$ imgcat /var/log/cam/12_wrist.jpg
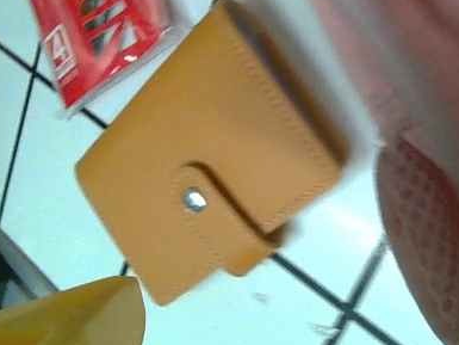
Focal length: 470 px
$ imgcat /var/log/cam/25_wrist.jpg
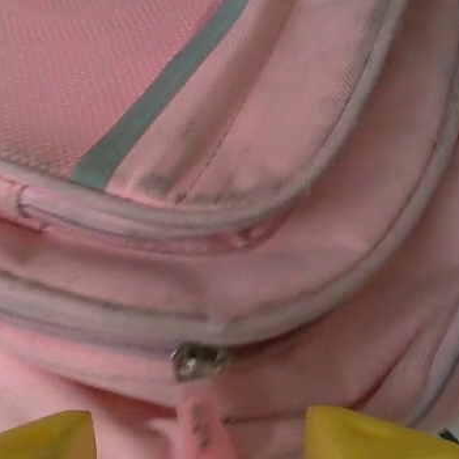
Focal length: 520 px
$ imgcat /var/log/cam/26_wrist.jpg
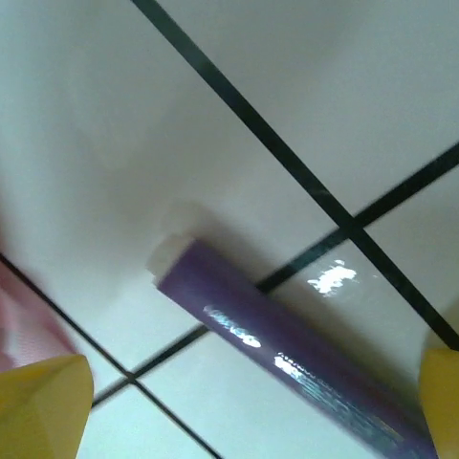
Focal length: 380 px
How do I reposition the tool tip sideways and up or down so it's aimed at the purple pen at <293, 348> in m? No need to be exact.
right by 0.01 m, up by 0.00 m

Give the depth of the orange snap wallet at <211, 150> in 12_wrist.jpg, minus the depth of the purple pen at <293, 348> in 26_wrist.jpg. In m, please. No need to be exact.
0.07 m

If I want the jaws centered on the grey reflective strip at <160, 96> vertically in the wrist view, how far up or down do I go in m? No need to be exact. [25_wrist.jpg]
up by 0.05 m

